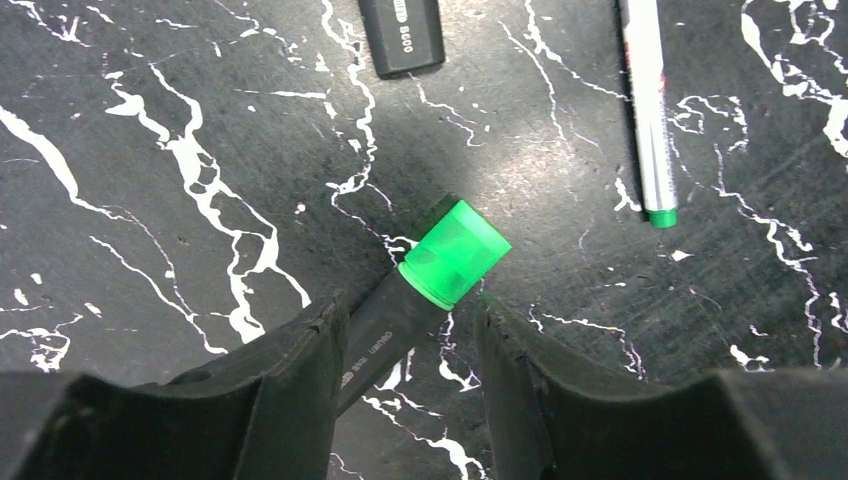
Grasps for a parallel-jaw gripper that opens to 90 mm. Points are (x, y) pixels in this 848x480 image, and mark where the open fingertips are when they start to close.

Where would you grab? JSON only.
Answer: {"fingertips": [[366, 229], [470, 343]]}

